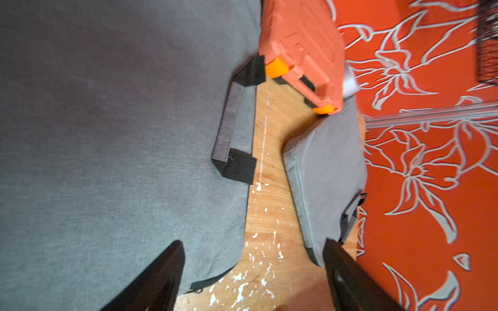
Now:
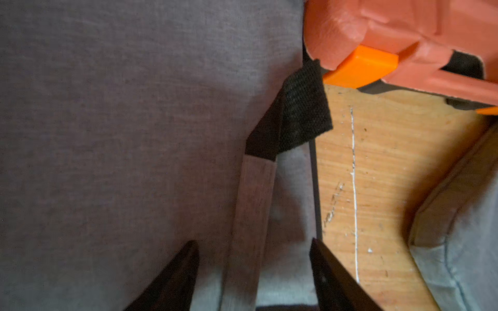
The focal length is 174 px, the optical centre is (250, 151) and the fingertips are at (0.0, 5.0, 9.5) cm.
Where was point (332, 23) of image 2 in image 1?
[269, 45]
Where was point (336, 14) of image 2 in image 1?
[271, 42]
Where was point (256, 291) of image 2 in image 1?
[229, 137]
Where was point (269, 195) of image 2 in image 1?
[239, 102]
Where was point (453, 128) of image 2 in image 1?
[305, 114]
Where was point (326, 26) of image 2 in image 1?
[267, 45]
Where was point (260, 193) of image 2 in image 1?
[238, 98]
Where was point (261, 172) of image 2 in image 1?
[239, 90]
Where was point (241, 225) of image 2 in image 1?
[228, 108]
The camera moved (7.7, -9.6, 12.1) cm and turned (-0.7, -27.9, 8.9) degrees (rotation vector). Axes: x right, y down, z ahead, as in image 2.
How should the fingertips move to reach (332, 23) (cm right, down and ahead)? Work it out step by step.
Same point in image 1: (269, 45)
Lens distortion: small, but non-square pixels can throw off triangulation
Depth ≈ 9.6 cm
Right of the camera ≈ 4.6 cm
Down from the camera ≈ -6.6 cm
Offset = (right, down, depth) - fingertips = (4.6, -6.6, 9.6) - (0.0, 5.0, 9.5) = (4.6, -11.6, 0.1) cm
Would the fingertips close on that exact spot? no
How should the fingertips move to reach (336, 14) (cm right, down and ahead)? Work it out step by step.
Same point in image 1: (271, 42)
Lens distortion: small, but non-square pixels can throw off triangulation
Depth ≈ 9.4 cm
Right of the camera ≈ 4.7 cm
Down from the camera ≈ -7.0 cm
Offset = (right, down, depth) - fingertips = (4.7, -7.0, 9.4) - (0.0, 5.0, 9.5) = (4.7, -12.0, -0.1) cm
Would the fingertips close on that exact spot? no
